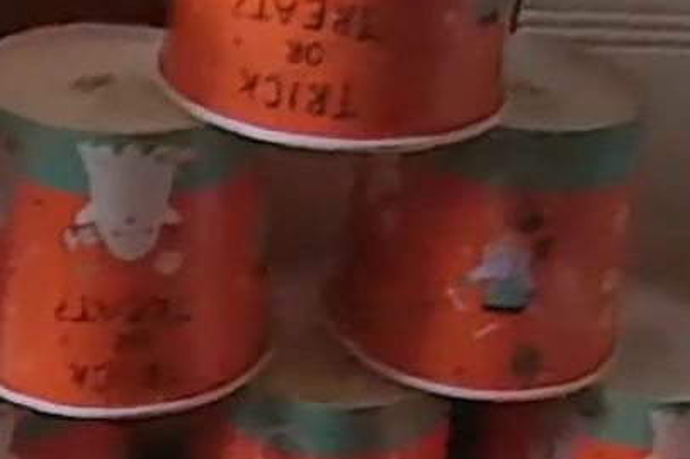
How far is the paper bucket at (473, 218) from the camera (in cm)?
60.7
